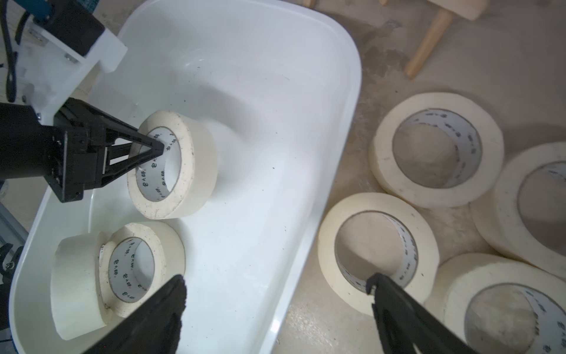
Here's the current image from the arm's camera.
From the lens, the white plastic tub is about 30.3 cm away.
